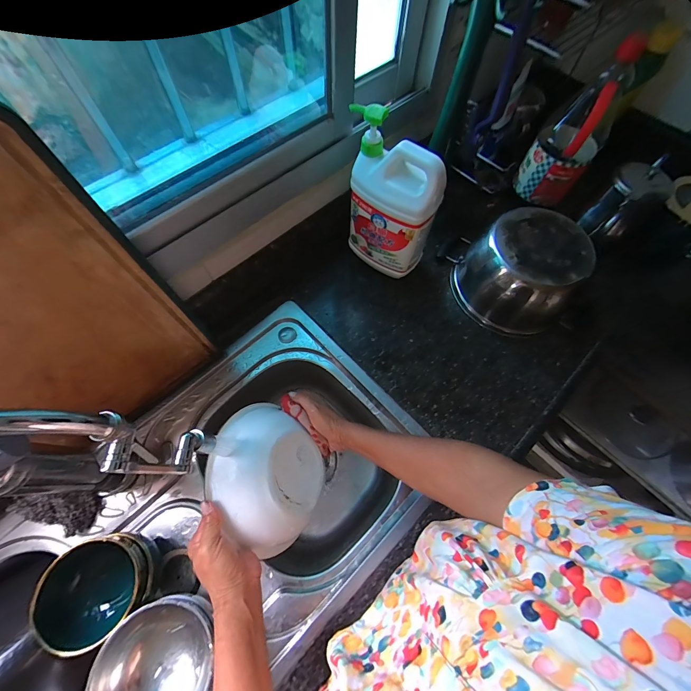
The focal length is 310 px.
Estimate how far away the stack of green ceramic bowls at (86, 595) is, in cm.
39.8
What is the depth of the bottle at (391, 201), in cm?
54.3
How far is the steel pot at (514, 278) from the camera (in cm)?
57.4
